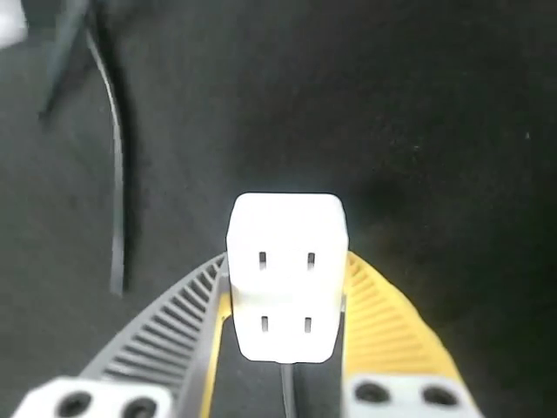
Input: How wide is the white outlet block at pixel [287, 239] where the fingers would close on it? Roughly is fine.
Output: 32 mm.
